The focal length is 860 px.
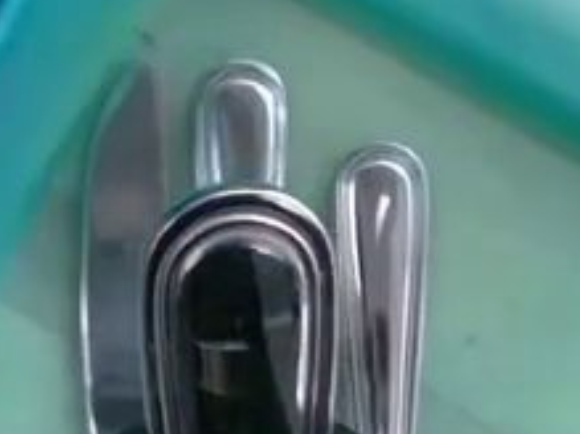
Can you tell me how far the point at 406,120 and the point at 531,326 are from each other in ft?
0.164

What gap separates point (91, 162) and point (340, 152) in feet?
0.166

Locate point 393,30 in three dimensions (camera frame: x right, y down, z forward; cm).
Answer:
(1.9, -3.6, 17.9)

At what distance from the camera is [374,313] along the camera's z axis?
0.172 meters

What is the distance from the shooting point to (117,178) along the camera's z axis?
17.4 centimetres

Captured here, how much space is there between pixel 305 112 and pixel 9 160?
62 mm

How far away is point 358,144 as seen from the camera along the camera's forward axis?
0.592 ft

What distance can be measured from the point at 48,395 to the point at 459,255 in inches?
3.59

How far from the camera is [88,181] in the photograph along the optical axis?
0.572 ft

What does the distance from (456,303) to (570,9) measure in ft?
0.201

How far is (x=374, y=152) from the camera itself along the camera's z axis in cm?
18.1

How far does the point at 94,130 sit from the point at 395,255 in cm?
6.6

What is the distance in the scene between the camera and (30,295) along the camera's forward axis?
178 mm

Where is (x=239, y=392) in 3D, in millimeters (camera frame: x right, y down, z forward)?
(-5, 19, 90)

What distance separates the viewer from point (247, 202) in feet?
0.301

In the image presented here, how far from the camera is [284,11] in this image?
0.590 feet

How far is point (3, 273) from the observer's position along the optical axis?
178 millimetres

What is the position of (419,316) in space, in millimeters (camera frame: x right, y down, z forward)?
(26, 21, 179)
